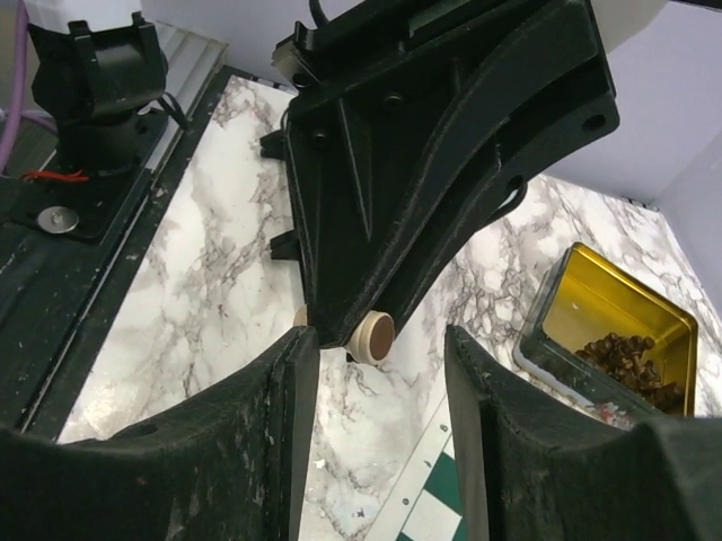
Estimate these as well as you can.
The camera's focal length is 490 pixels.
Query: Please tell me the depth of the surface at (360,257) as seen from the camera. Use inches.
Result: 5.9
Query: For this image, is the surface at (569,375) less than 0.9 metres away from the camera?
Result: yes
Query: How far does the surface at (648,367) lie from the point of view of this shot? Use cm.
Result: 50.0
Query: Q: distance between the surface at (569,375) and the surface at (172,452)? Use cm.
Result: 46.6
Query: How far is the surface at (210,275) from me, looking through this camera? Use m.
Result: 0.450
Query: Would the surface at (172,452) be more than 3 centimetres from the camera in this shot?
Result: yes
